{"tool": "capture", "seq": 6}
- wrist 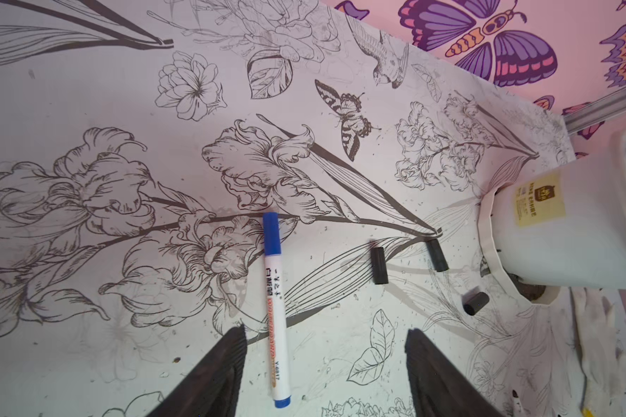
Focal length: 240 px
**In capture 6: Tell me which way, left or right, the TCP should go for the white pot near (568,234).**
Right, no doubt.

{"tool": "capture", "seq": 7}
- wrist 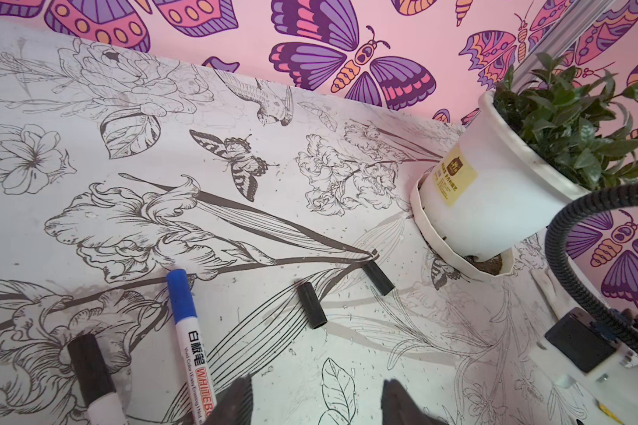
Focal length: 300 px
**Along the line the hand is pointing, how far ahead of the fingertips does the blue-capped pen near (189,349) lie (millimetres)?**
Around 69mm to go.

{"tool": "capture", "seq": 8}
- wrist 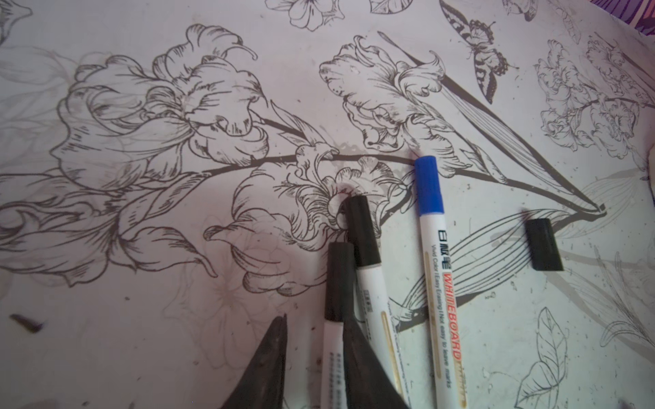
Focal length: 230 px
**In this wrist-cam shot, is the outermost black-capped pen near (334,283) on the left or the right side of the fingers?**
The answer is right.

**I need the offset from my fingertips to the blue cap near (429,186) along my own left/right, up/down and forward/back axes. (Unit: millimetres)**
To get to the blue cap near (429,186): 70mm to the right, 33mm up and 64mm forward.

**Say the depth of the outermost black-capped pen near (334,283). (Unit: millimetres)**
110mm from the camera.

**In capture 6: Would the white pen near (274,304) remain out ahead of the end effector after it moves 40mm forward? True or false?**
True

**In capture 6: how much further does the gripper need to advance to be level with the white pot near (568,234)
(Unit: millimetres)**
Approx. 150mm.

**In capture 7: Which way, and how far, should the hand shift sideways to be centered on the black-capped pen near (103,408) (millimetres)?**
Maybe 108mm to the left.

